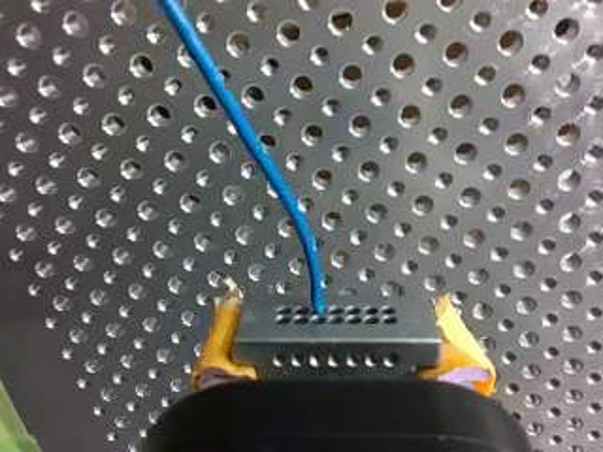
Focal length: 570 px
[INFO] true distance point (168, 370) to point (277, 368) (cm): 20.1
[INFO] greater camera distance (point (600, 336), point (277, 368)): point (600, 336)
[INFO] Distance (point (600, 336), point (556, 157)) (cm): 9.7
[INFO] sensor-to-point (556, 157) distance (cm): 22.9
